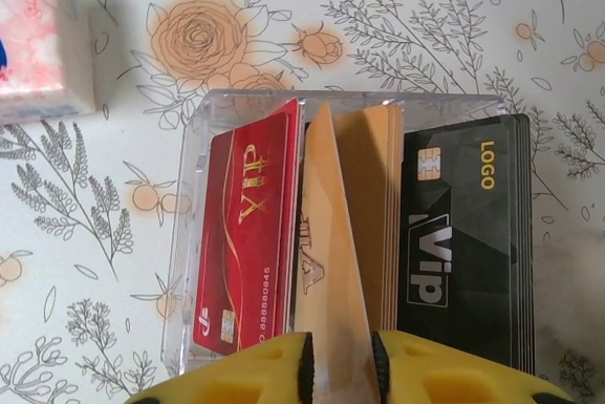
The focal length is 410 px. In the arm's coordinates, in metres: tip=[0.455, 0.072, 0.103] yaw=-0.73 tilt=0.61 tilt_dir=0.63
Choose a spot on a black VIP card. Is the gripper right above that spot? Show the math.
Black VIP card: at (455, 302)
Going straight down, the gripper lands at: (338, 344)
Offset right in the picture ~ 0.040 m
Offset up in the picture ~ 0.008 m
Picture right, in the arm's axes = (cos(yaw), sin(yaw)) = (cos(-0.73), sin(-0.73)) = (0.745, -0.667)
Picture up, in the arm's axes = (-sin(yaw), cos(yaw)) = (0.667, 0.745)
Move = offset right * picture right + offset up * picture up = 0.040 * (0.745, -0.667) + 0.008 * (0.667, 0.745) = (0.035, -0.021) m
Goal = tip + move = (0.455, 0.072) + (0.035, -0.021) = (0.490, 0.051) m
Distance to move = sqrt(0.035**2 + (-0.021)**2) = 0.041 m
Lined up (within 0.02 m)? 0.041 >= 0.02, so no
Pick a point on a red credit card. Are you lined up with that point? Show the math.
Red credit card: at (250, 194)
Going straight down, the gripper lands at: (338, 344)
Offset right in the picture ~ -0.025 m
Offset up in the picture ~ 0.045 m
Picture right, in the arm's axes = (cos(yaw), sin(yaw)) = (cos(-0.73), sin(-0.73)) = (0.745, -0.667)
Picture up, in the arm's axes = (-sin(yaw), cos(yaw)) = (0.667, 0.745)
Move = offset right * picture right + offset up * picture up = -0.025 * (0.745, -0.667) + 0.045 * (0.667, 0.745) = (0.011, 0.050) m
Goal = tip + move = (0.455, 0.072) + (0.011, 0.050) = (0.466, 0.122) m
Distance to move = sqrt(0.011**2 + 0.050**2) = 0.051 m
Lined up (within 0.02 m)? 0.051 >= 0.02, so no
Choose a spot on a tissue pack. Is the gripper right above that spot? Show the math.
Tissue pack: at (45, 37)
Going straight down, the gripper lands at: (338, 344)
Offset right in the picture ~ -0.103 m
Offset up in the picture ~ 0.106 m
Picture right, in the arm's axes = (cos(yaw), sin(yaw)) = (cos(-0.73), sin(-0.73)) = (0.745, -0.667)
Picture up, in the arm's axes = (-sin(yaw), cos(yaw)) = (0.667, 0.745)
Move = offset right * picture right + offset up * picture up = -0.103 * (0.745, -0.667) + 0.106 * (0.667, 0.745) = (-0.006, 0.148) m
Goal = tip + move = (0.455, 0.072) + (-0.006, 0.148) = (0.449, 0.220) m
Distance to move = sqrt((-0.006)**2 + 0.148**2) = 0.148 m
Lined up (within 0.02 m)? 0.148 >= 0.02, so no
